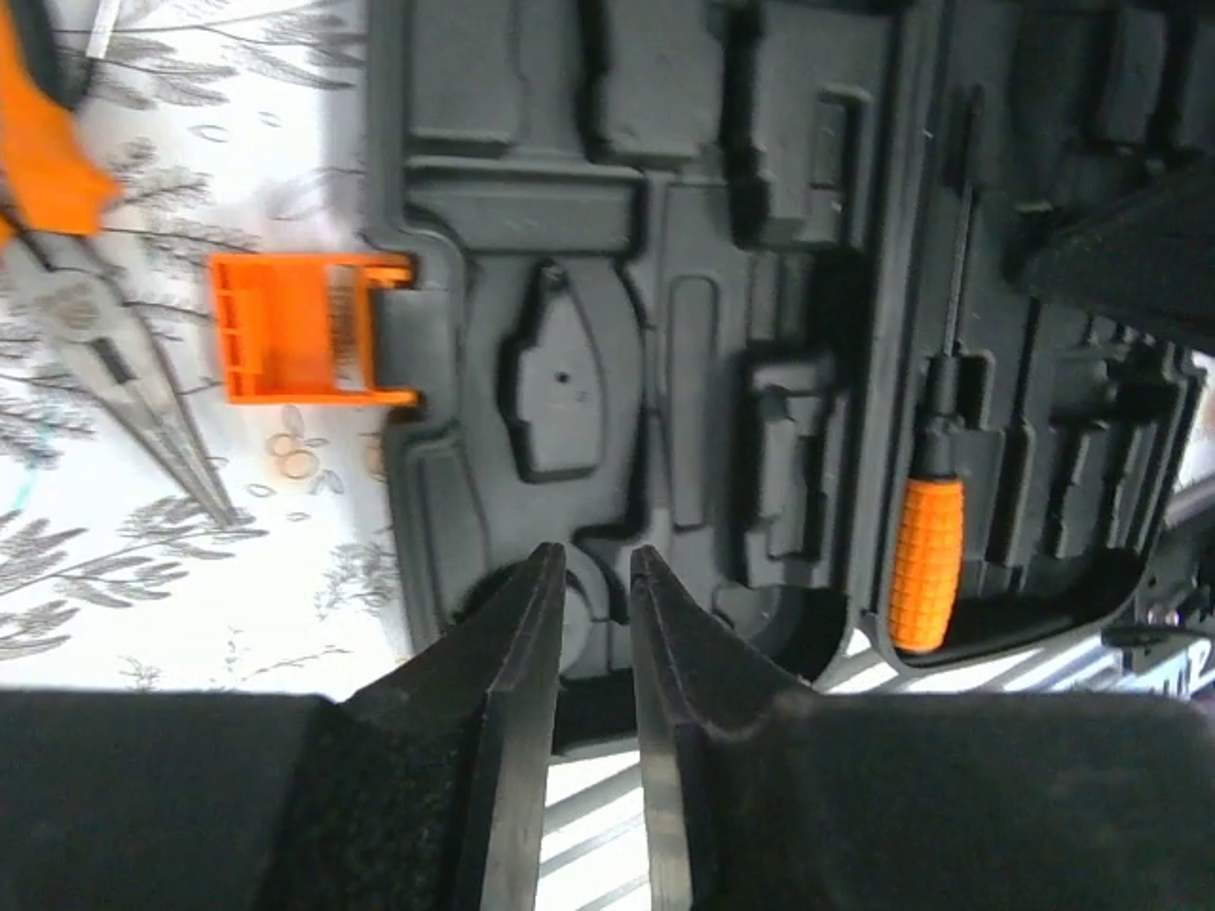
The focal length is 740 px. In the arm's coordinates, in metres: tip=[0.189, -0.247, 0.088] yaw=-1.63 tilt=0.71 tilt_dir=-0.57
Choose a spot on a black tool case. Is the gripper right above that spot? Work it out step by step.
Black tool case: pixel (672, 209)
Where the gripper would land: (509, 475)
Gap right in the image ≈ 0.050 m
Gap up in the image ≈ 0.071 m
Image right, in the arm's axes = (cos(yaw), sin(yaw)) = (cos(-1.63), sin(-1.63)) = (-0.059, -0.998)
Image up, in the arm's axes = (-sin(yaw), cos(yaw)) = (0.998, -0.059)
Move = gap right * image right + gap up * image up = 0.050 * (-0.059, -0.998) + 0.071 * (0.998, -0.059) = (0.068, -0.054) m
Goal = tip + move = (0.189, -0.247) + (0.068, -0.054) = (0.257, -0.301) m
Length of the move = sqrt(0.068^2 + (-0.054)^2) = 0.087 m
Lined up (within 0.02 m)? 0.087 >= 0.02, so no
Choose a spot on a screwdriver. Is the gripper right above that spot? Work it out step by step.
Screwdriver: pixel (934, 501)
Where the gripper would land: (509, 475)
Gap right in the image ≈ 0.142 m
Gap up in the image ≈ -0.021 m
Image right, in the arm's axes = (cos(yaw), sin(yaw)) = (cos(-1.63), sin(-1.63)) = (-0.059, -0.998)
Image up, in the arm's axes = (-sin(yaw), cos(yaw)) = (0.998, -0.059)
Move = gap right * image right + gap up * image up = 0.142 * (-0.059, -0.998) + (-0.021) * (0.998, -0.059) = (-0.029, -0.140) m
Goal = tip + move = (0.189, -0.247) + (-0.029, -0.140) = (0.160, -0.387) m
Length of the move = sqrt((-0.029)^2 + (-0.140)^2) = 0.143 m
Lined up (within 0.02 m)? 0.143 >= 0.02, so no
